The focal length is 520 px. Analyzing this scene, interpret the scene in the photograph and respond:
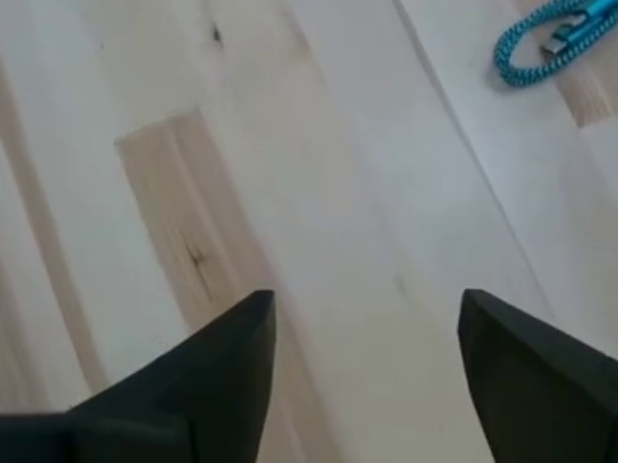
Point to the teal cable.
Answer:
[594,7]

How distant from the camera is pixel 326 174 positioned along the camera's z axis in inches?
8.24

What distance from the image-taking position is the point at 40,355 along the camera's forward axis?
206 mm

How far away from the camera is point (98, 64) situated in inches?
8.60

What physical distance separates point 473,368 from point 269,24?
6.79 inches

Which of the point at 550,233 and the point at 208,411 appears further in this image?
the point at 550,233

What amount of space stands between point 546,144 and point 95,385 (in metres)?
0.20

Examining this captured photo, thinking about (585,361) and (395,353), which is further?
(395,353)

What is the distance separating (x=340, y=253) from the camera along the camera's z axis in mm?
206

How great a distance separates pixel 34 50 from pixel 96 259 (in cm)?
9.4

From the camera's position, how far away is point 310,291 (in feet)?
0.67

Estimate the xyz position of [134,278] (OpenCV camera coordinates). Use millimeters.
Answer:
(-69, 19, 208)

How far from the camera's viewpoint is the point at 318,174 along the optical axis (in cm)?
21.0

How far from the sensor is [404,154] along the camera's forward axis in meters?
0.21

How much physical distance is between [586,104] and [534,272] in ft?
0.24

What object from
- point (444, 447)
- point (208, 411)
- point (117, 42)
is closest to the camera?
point (208, 411)

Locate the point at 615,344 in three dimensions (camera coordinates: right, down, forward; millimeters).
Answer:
(119, 44, 197)

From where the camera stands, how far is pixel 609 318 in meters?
0.20
